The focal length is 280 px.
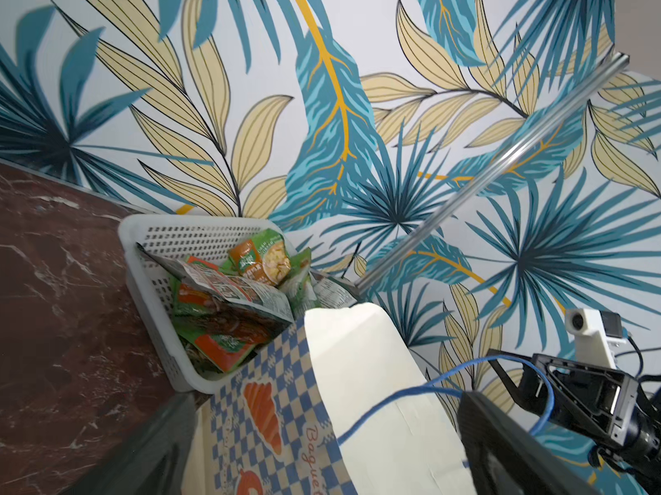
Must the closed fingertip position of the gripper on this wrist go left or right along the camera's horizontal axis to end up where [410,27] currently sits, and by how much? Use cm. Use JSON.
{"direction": "right", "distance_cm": 15.1}

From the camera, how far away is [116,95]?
43.1cm

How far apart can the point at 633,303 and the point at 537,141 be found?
45.6 centimetres

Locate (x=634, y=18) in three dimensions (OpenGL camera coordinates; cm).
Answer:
(70.5, 50.0, -65.4)

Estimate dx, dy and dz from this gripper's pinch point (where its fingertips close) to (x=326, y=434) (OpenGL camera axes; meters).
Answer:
(-0.002, -0.073, -0.100)

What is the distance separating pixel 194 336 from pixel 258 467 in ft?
0.620

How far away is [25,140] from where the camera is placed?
0.427m

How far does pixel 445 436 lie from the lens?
1.183ft

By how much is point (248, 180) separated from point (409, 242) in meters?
0.604

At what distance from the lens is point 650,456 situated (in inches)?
12.10

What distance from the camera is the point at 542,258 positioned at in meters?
0.733

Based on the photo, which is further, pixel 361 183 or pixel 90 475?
pixel 361 183

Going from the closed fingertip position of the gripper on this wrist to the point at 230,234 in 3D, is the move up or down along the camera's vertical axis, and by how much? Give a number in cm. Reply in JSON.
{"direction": "up", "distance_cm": 7.6}

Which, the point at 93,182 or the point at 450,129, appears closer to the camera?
the point at 93,182

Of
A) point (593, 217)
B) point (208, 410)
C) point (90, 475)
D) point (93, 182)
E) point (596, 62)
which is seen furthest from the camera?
point (596, 62)

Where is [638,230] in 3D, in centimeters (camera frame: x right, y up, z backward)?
(68.5, 3.6, -62.7)

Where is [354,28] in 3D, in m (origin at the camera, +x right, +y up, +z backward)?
(0.042, 0.364, -0.491)

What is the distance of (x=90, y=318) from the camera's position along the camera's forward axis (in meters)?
0.368

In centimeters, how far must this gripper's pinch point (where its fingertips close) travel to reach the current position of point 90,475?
6.2

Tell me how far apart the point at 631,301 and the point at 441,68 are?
0.623 metres

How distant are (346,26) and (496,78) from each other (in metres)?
0.415

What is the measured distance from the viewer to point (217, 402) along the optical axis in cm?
30.5

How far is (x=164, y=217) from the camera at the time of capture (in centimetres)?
43.1

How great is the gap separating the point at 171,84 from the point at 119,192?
227 mm

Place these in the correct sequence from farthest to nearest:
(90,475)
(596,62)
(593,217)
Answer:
(596,62), (593,217), (90,475)

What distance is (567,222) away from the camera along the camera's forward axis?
0.720 metres
